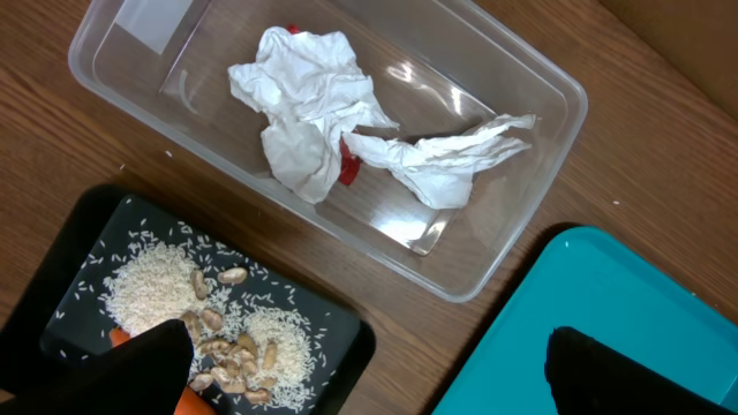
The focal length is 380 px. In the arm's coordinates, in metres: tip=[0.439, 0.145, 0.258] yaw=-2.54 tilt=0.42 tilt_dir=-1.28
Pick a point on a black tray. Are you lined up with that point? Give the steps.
Black tray: pixel (75, 333)
Going straight down, the gripper lands at: (333, 234)
Offset right in the image ≈ -0.229 m
Offset up in the image ≈ -0.093 m
Image right, in the arm's axes = (cos(yaw), sin(yaw)) = (cos(-2.54), sin(-2.54)) = (-0.824, -0.566)
Image up, in the arm's axes = (-sin(yaw), cos(yaw)) = (0.566, -0.824)
Move = offset right · image right + offset up · image up = -0.229 · (-0.824, -0.566) + (-0.093) · (0.566, -0.824) = (0.136, 0.206) m
New position = tip + move = (0.439, 0.145) + (0.136, 0.206) = (0.575, 0.351) m
Length of the move = √(0.136² + 0.206²) = 0.247 m
Lined up (within 0.02 m)? 0.247 ≥ 0.02, so no
